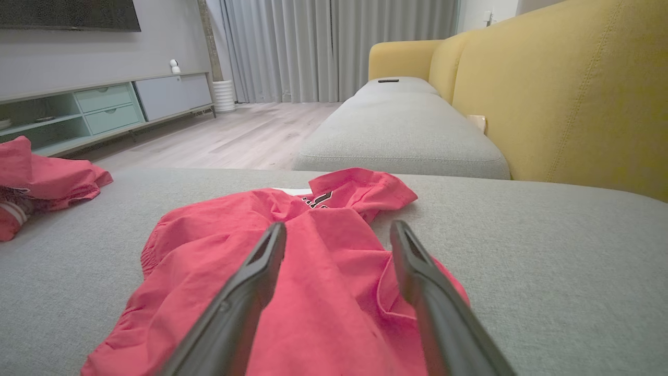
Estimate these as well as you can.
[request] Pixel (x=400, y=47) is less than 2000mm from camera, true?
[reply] no
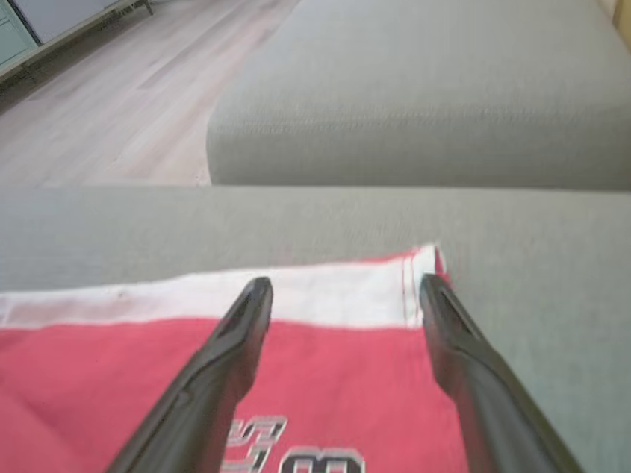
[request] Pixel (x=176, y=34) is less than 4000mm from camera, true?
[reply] yes
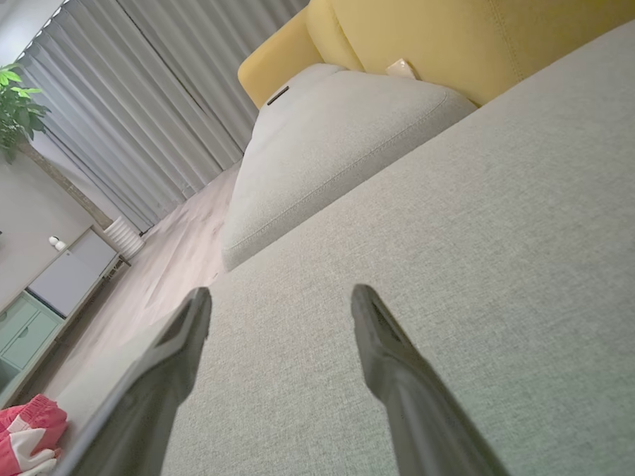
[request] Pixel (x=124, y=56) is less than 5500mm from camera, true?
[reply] yes
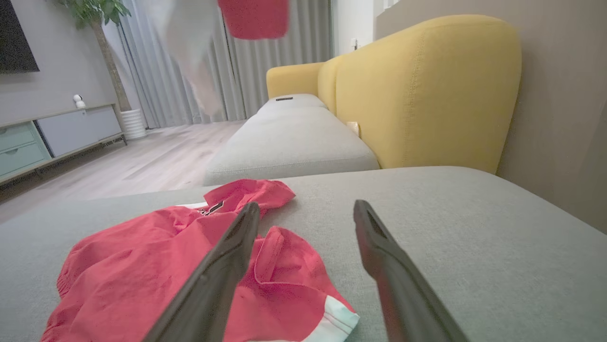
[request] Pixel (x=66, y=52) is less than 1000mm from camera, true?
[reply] no
